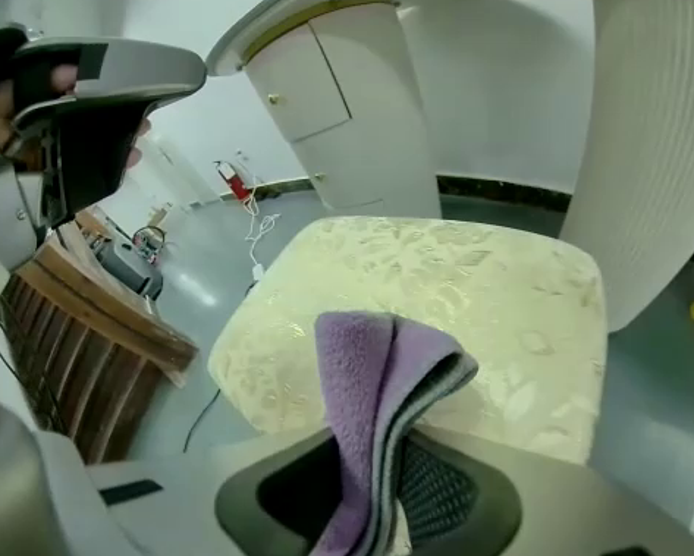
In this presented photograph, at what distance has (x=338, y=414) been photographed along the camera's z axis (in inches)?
3.14

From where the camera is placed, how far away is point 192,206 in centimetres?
348.9

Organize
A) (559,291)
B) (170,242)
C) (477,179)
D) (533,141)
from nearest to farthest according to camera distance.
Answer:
1. (559,291)
2. (533,141)
3. (477,179)
4. (170,242)

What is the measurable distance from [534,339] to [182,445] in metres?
1.162

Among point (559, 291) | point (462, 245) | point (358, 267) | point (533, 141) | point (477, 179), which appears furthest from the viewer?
point (477, 179)

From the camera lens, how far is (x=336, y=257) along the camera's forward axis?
0.220 meters

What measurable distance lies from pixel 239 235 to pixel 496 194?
1.630m

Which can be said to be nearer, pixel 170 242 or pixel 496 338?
pixel 496 338

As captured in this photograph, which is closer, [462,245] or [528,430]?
[528,430]

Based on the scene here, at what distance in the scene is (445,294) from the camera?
0.144 m

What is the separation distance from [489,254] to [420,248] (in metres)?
0.056

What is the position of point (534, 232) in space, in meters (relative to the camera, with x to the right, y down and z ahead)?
(0.650, -0.183, 0.630)

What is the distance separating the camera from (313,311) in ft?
0.610

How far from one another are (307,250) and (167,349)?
3.426ft

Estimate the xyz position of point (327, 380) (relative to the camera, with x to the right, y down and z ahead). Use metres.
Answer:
(-0.009, 0.043, 0.087)

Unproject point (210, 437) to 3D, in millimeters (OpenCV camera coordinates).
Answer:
(-527, 570, 634)

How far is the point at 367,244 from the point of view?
0.214 meters

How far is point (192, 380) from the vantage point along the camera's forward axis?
865 millimetres

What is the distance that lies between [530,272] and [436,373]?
11.2 cm

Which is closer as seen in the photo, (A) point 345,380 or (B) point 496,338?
(A) point 345,380

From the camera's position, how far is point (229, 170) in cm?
182.7

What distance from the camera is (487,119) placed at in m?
0.603

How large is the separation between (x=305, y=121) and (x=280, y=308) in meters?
0.465
